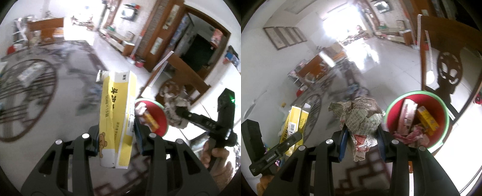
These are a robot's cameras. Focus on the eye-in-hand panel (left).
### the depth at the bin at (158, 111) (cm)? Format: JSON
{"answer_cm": 47.9}

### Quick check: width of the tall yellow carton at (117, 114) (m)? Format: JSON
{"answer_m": 0.035}

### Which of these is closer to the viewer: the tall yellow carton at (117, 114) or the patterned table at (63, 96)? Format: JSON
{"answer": "tall yellow carton"}

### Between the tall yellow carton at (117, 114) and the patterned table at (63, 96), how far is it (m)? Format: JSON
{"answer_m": 0.235}

